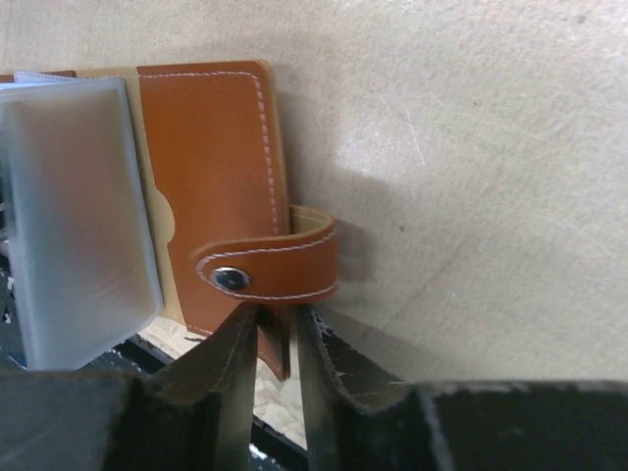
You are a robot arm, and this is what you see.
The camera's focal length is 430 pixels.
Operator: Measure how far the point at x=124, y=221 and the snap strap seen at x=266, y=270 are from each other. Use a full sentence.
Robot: A straight line from the point at x=124, y=221 to the snap strap seen at x=266, y=270 would be 5.8 cm long.
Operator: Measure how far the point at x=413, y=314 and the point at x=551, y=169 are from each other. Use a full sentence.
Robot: A straight line from the point at x=413, y=314 to the point at x=551, y=169 would be 5.6 cm long.
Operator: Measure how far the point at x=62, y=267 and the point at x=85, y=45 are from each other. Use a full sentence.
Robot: A straight line from the point at x=62, y=267 to the point at x=85, y=45 would be 8.9 cm long.
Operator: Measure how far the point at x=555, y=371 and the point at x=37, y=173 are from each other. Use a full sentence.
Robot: A straight line from the point at x=555, y=371 to the point at x=37, y=173 would be 15.3 cm long.
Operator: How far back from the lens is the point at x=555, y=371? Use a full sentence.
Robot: The camera is separated from the point at x=555, y=371 by 12.3 cm.
